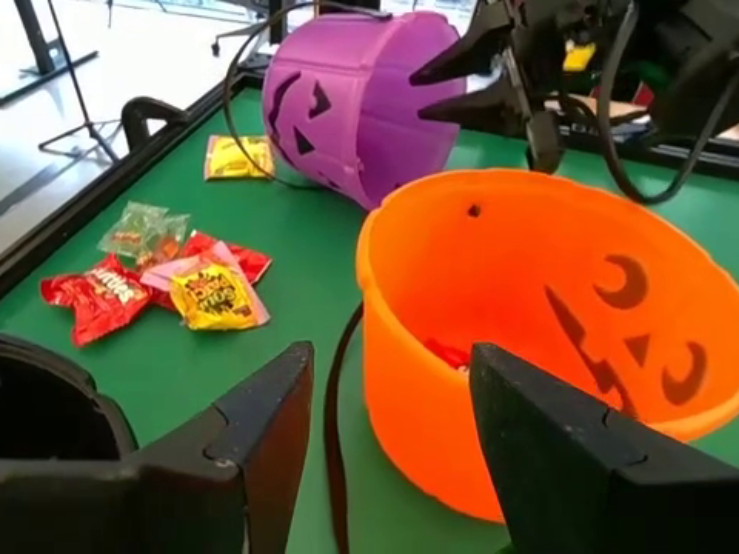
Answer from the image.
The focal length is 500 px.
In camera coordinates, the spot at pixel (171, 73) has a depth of 272.7 centimeters.
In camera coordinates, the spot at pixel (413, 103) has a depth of 50.1 centimeters.
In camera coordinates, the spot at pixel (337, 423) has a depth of 32.0 centimeters.
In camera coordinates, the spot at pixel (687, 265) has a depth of 25.9 centimeters.
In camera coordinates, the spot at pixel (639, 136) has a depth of 60.0 centimeters.
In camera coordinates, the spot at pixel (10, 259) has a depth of 37.5 centimeters.
